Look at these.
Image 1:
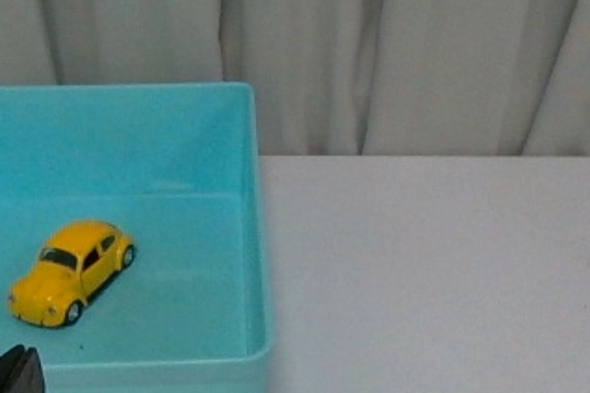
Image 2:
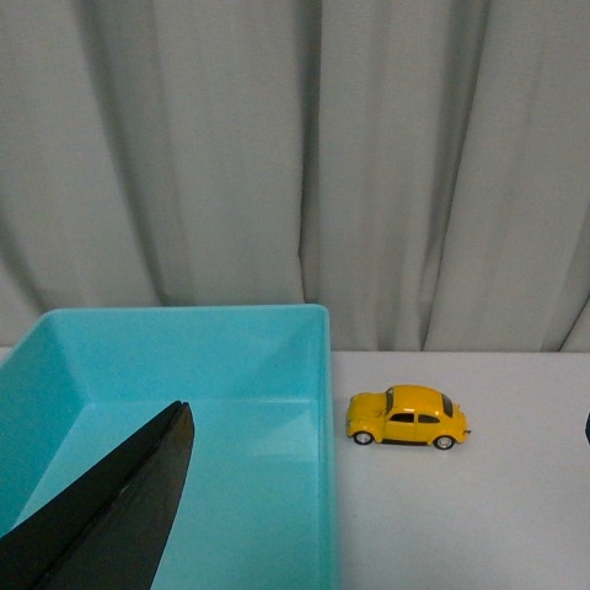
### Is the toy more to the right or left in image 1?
left

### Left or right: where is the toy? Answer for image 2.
right

